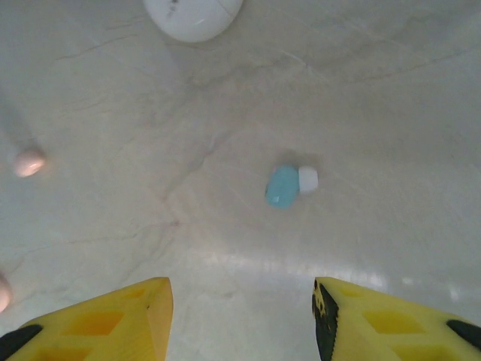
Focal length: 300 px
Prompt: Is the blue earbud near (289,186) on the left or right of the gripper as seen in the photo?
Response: right

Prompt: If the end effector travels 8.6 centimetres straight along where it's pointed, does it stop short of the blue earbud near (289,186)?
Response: no

